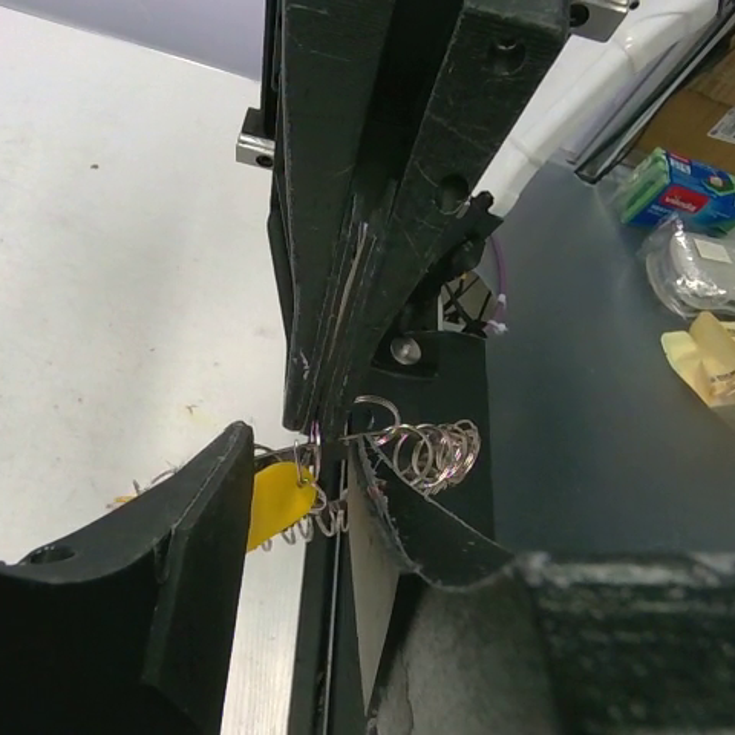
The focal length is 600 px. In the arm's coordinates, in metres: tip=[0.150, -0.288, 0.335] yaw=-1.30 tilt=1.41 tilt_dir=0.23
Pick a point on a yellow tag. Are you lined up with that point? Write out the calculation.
Yellow tag: pixel (282, 501)
Going straight down, the gripper lands at: (274, 482)
Gap right in the picture ≈ 0.004 m
Gap up in the picture ≈ -0.004 m
Picture right, in the arm's axes = (cos(yaw), sin(yaw)) = (cos(-1.30), sin(-1.30)) = (0.267, -0.964)
Picture up, in the arm's axes = (-sin(yaw), cos(yaw)) = (0.964, 0.267)
Move = gap right * picture right + gap up * picture up = 0.004 * (0.267, -0.964) + (-0.004) * (0.964, 0.267) = (-0.003, -0.005) m
Target = tip + move = (0.150, -0.288) + (-0.003, -0.005) = (0.147, -0.293) m
Distance to move = sqrt((-0.003)^2 + (-0.005)^2) = 0.006 m
Lined up (within 0.02 m)? 0.006 < 0.02, so yes
